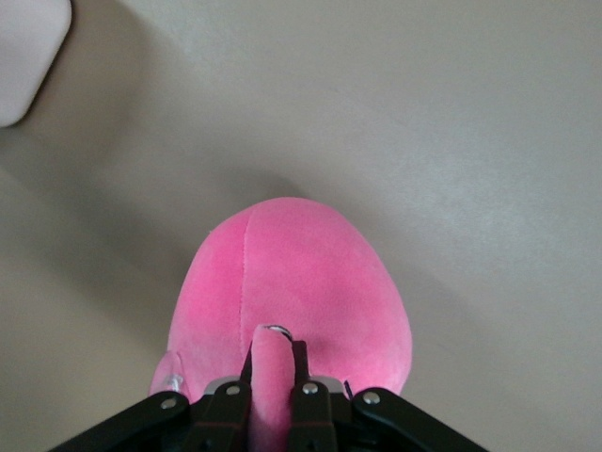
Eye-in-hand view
Estimate depth: the box lid at <28, 57>. (Unit: centimeters) Answer in JSON.

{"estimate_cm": 38.8}

Could you tell me how far apart the box lid at <28, 57> and point <238, 309> really are (centimeters)? Answer in JSON.

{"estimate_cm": 40.5}

How much farther off is point <414, 210> than point <238, 309> (centimeters)? Answer in JSON.

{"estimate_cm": 18.8}

How far is the toy at <271, 376> from where the picture was taken (centimeters)? Answer in JSON.

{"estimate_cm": 11.9}

Point <386, 302> — depth (centimeters)? Answer in JSON.

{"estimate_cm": 19.1}

Estimate how far point <533, 400> lies from the toy at <271, 376> in the physical scene. (Unit: centimeters) Answer in JSON.

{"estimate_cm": 36.5}

Point <357, 431> or point <431, 352>, farther from camera? Answer in JSON.

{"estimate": "point <431, 352>"}

the depth at point <293, 81> (centimeters)? Answer in JSON.

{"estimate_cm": 37.5}

